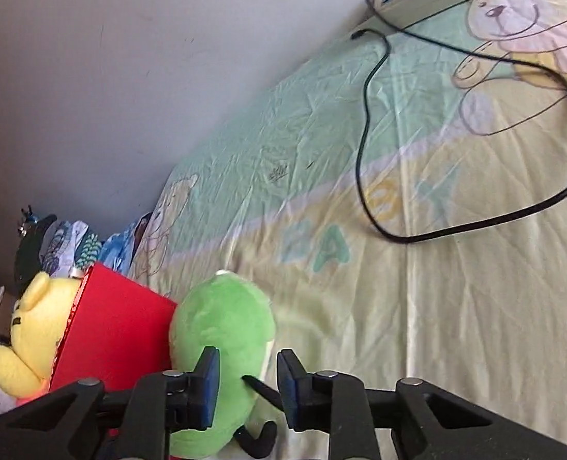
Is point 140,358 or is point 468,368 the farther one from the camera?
point 140,358

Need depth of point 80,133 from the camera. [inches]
29.0 inches

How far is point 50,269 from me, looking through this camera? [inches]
32.2 inches

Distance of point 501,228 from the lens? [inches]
7.4 inches

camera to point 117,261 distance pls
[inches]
30.4 inches

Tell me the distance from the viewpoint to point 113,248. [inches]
30.9 inches

